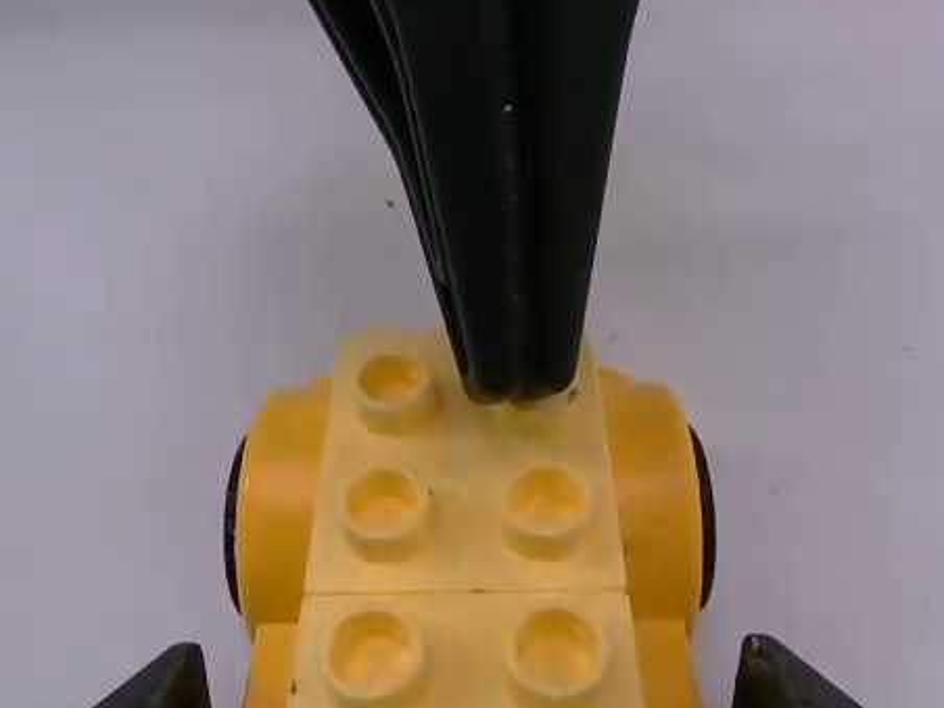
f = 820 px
Moving straight along its axis, the tool tip reaches the level of the car @ [291, 496] after 1 centimetre.
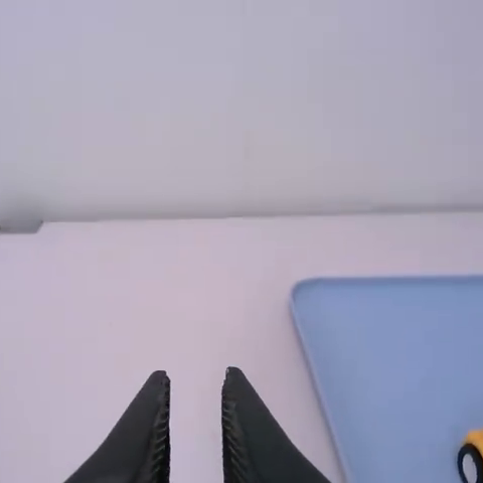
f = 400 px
Moving straight along its axis, the tool tip reaches the level of the black wheels @ [470, 465] after 10 centimetres.
